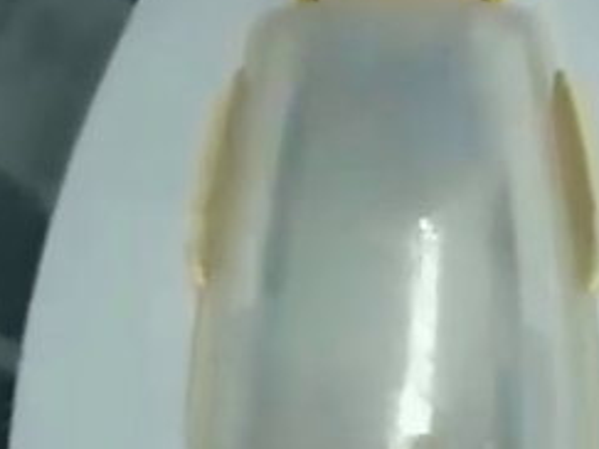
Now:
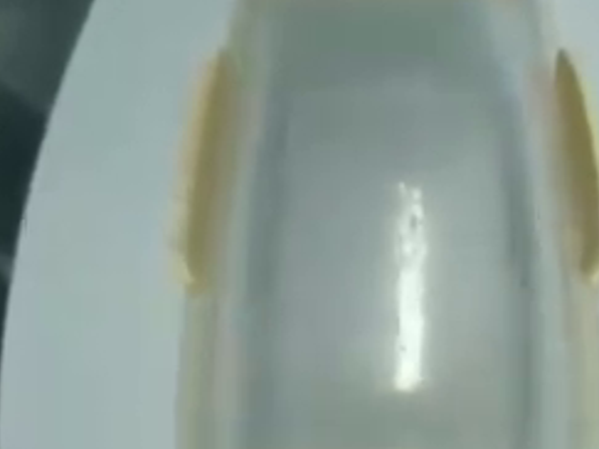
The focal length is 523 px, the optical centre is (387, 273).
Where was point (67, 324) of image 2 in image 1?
out of view
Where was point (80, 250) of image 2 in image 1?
out of view
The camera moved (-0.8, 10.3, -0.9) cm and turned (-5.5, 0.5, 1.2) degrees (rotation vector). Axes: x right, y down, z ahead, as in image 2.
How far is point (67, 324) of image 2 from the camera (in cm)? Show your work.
In image 1: out of view, so can't triangulate
Depth ≈ 19.8 cm
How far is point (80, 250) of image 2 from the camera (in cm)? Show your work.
In image 1: out of view, so can't triangulate
Depth ≈ 20.8 cm
